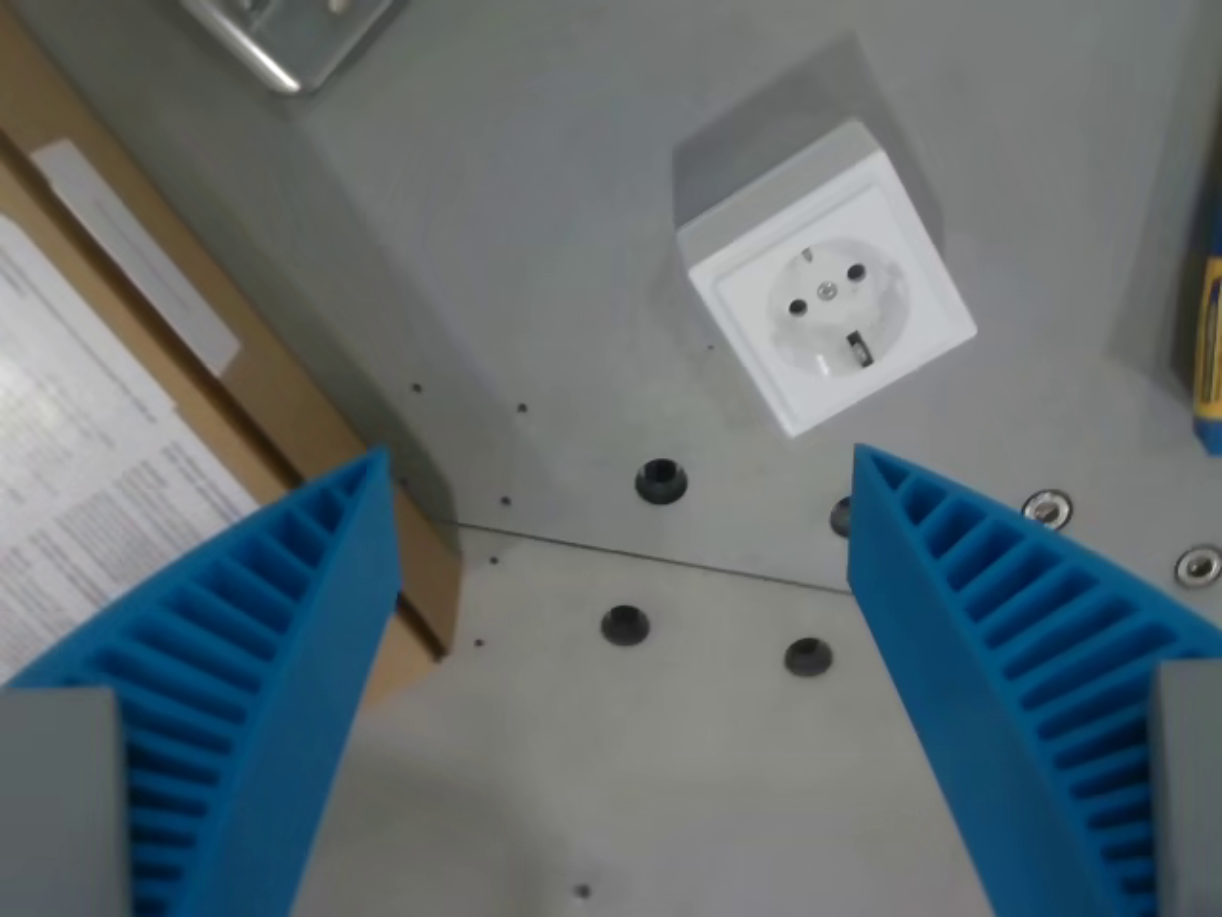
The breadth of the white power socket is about 0.061 m.
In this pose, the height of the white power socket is 0.048 m.
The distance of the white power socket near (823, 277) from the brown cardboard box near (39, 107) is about 0.225 m.
